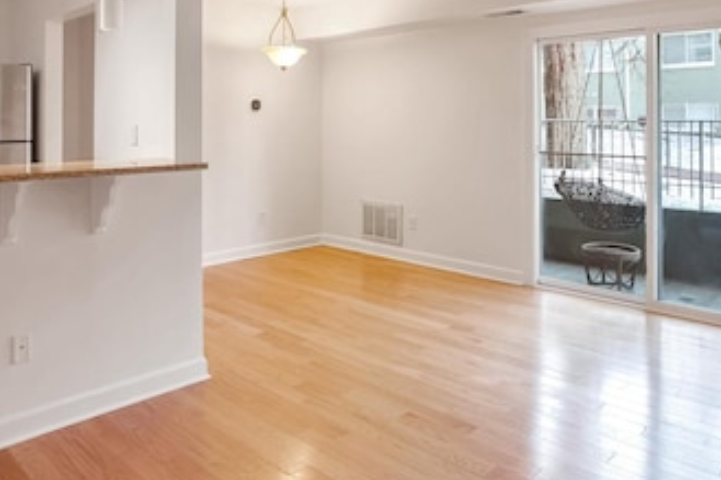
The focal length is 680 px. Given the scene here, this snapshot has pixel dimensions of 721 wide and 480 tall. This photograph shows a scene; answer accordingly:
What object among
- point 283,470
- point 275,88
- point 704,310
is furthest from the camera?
point 275,88

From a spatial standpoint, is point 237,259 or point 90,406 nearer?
point 90,406

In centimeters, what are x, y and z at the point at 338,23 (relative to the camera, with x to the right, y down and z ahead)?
(-21, -204, 636)

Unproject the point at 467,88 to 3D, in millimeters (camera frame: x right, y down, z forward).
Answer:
(954, -1351, 6055)

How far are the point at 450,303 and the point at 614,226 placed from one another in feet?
4.64

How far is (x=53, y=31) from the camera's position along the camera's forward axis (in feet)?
9.55

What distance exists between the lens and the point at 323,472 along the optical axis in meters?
2.67

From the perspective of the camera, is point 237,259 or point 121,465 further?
point 237,259

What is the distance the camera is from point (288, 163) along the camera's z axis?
7177 millimetres

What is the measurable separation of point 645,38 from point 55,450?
4.59 metres

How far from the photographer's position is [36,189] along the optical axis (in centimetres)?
289

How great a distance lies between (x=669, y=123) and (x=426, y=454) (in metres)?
3.30

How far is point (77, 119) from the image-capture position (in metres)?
3.02

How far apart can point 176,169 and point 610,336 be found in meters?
2.95

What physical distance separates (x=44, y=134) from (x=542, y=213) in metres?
4.06

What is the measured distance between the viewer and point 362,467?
2711mm

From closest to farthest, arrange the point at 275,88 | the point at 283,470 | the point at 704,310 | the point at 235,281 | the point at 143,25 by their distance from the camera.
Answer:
1. the point at 283,470
2. the point at 143,25
3. the point at 704,310
4. the point at 235,281
5. the point at 275,88

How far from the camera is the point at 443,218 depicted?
6387 millimetres

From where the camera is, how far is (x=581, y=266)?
5554 millimetres

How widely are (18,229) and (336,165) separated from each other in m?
4.76

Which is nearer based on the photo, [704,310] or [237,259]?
[704,310]

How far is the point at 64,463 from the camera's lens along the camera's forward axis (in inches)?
107

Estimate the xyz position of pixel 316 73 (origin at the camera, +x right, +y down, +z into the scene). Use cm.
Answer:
(-49, -182, 738)
